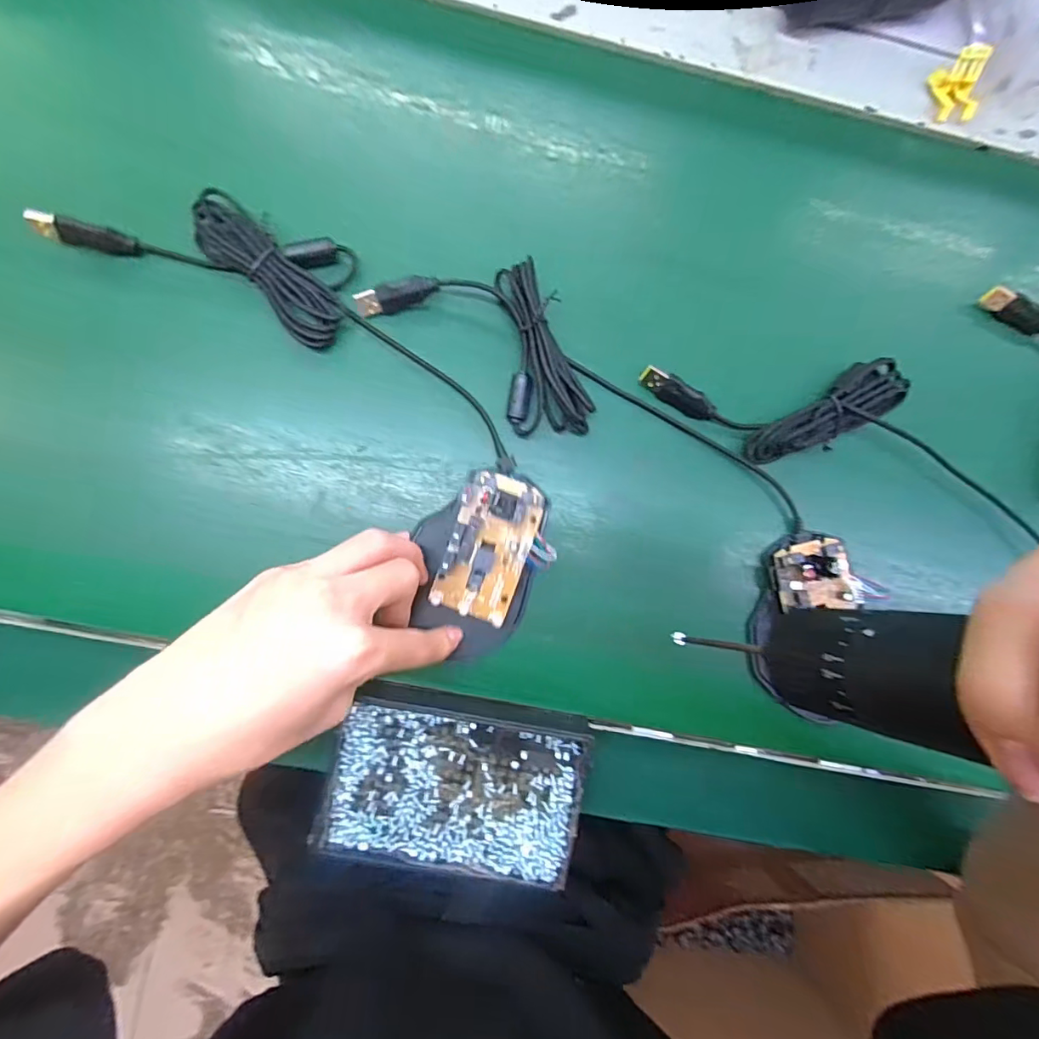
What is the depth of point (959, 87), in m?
0.316
